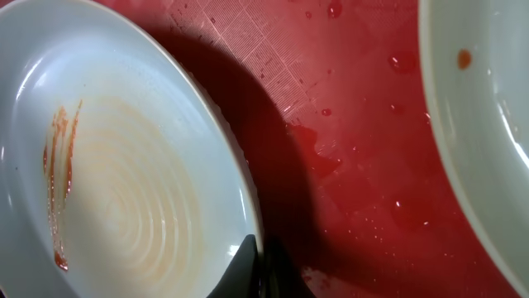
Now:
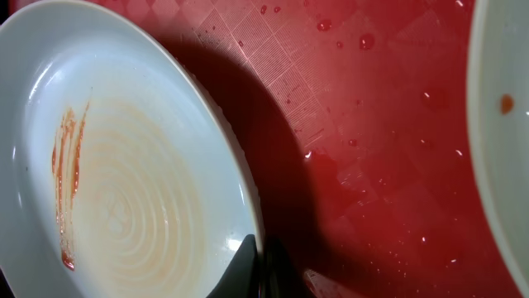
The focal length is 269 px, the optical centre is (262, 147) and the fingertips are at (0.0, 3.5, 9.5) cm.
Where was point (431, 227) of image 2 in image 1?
[404, 191]
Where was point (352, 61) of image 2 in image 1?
[321, 30]
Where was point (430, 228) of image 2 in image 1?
[403, 193]
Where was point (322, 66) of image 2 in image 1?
[293, 38]
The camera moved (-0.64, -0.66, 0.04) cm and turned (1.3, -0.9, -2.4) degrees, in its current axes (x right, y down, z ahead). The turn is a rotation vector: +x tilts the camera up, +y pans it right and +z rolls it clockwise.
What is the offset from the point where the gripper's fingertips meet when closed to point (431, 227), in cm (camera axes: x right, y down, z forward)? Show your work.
Match in image 1: (404, 191)
Lens distortion: small
Corrected for the turn = (404, 191) rotated by (-1.3, 0.9, 2.4) degrees = (408, 204)
Shift in x = 408 - 431 = -23 px
Pixels from centre = 408 - 262 = 146 px
Depth = (focal length × move right - pixels from centre × move ahead) / shift = (269 × (-0.64) - 146 × 0.04) / (-23) = (-172.16 - 5.84) / (-23) = -178 / (-23) = 7.7 cm
Right of the camera = (x - centre x) × depth / focal length = (431 - 262) × 7.7 / 269 = 4.8 cm
Down from the camera = (y - centre y) × depth / focal length = (227 - 147) × 7.7 / 269 = 2.3 cm
Offset = (right, down, depth) - fingertips = (4.8, 2.3, 7.7) - (0.0, 3.5, 9.5) = (4.8, -1.2, -1.8) cm
Between the fingers? no
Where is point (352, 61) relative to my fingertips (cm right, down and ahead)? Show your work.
Match in image 1: (321, 30)
Lens distortion: small
Corrected for the turn = (321, 30) rotated by (-1.3, 0.9, 2.4) degrees = (330, 39)
Shift in x = 330 - 352 = -22 px
Pixels from centre = 330 - 262 = 68 px
Depth = (focal length × move right - pixels from centre × move ahead) / shift = (269 × (-0.64) - 68 × 0.04) / (-22) = (-172.16 - 2.72) / (-22) = -174.88 / (-22) = 7.9 cm
Right of the camera = (x - centre x) × depth / focal length = (352 - 262) × 7.9 / 269 = 2.6 cm
Down from the camera = (y - centre y) × depth / focal length = (61 - 147) × 7.9 / 269 = -2.5 cm
Offset = (right, down, depth) - fingertips = (2.6, -2.5, 7.9) - (0.0, 3.5, 9.5) = (2.6, -6.0, -1.6) cm
Between the fingers? no
